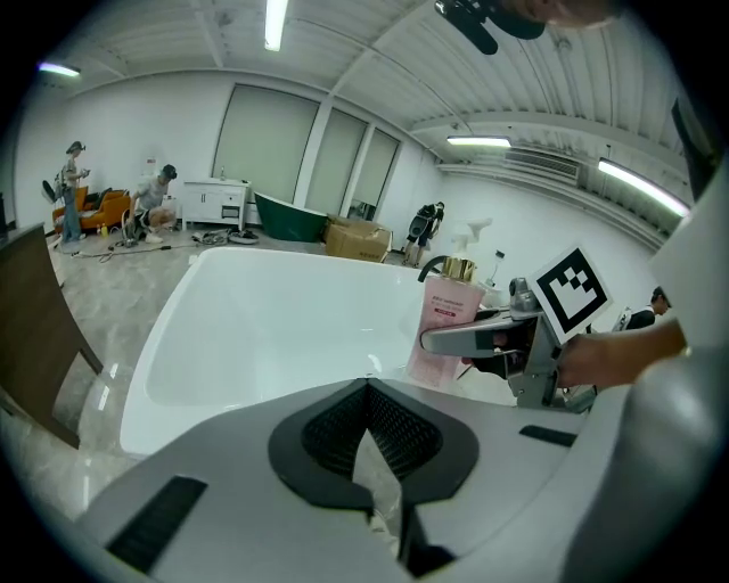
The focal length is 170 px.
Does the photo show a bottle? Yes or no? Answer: yes
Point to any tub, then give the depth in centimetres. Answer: (275,331), 78.9 centimeters
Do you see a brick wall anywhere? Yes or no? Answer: no
